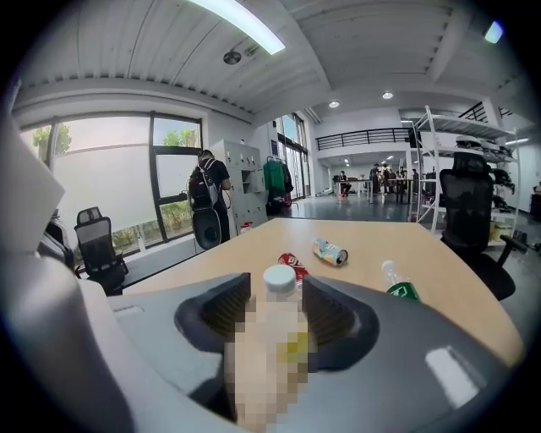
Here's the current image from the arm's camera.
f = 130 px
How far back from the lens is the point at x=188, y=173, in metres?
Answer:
around 1.99 m
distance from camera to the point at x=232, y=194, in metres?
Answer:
around 1.97 m
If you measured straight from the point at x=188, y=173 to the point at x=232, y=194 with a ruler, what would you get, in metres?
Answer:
around 0.98 m
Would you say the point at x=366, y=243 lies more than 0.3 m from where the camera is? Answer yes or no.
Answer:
yes
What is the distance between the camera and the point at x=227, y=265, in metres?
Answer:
around 0.43 m
